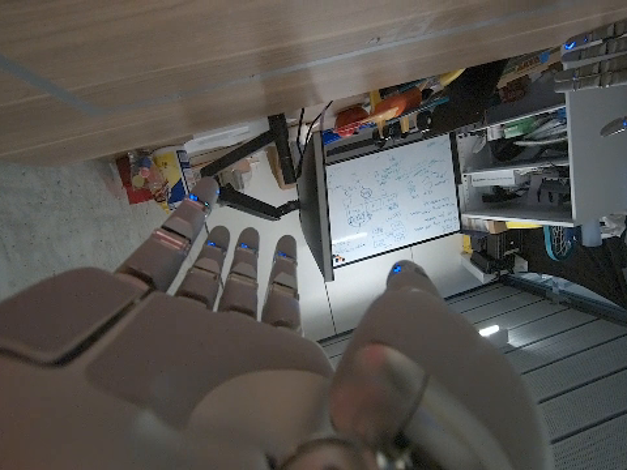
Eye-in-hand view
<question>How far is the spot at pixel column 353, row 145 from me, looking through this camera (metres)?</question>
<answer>2.23 m</answer>
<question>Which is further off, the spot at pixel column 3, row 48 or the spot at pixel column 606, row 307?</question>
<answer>The spot at pixel column 606, row 307</answer>
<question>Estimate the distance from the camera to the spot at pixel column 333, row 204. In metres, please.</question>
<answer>2.27 m</answer>
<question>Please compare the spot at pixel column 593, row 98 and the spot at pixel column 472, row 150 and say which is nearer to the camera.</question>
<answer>The spot at pixel column 593, row 98</answer>
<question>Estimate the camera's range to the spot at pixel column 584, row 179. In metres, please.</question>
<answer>1.71 m</answer>
